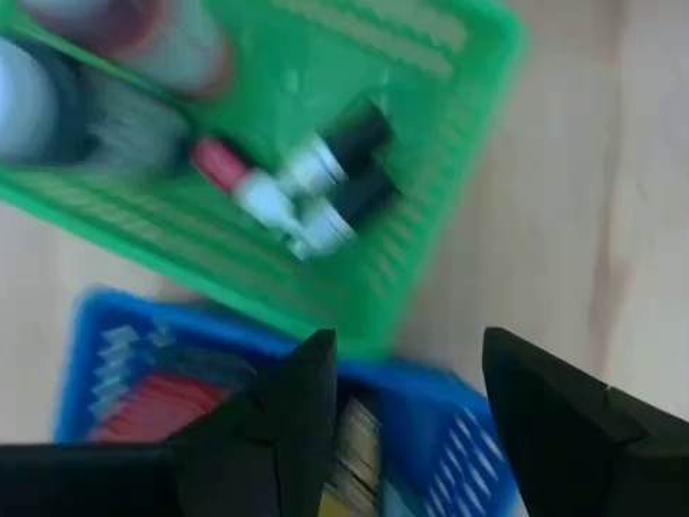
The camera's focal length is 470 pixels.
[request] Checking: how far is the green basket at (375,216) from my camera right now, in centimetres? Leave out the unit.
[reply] 18.3
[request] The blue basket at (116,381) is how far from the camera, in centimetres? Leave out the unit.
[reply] 16.6
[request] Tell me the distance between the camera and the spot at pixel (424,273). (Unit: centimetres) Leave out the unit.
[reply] 19.7
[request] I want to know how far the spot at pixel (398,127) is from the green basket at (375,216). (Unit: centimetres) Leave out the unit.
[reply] 3.9
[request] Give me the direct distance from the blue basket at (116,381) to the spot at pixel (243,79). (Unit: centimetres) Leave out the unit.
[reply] 12.6
